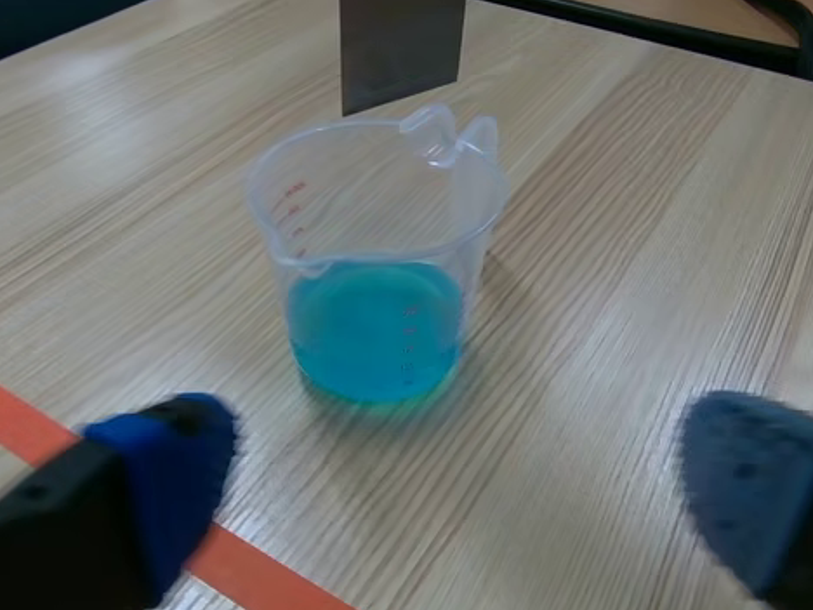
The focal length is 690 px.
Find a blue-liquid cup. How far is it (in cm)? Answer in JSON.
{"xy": [374, 211], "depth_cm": 29.4}
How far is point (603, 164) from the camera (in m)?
0.413
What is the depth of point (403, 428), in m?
0.279
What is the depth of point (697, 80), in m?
0.491
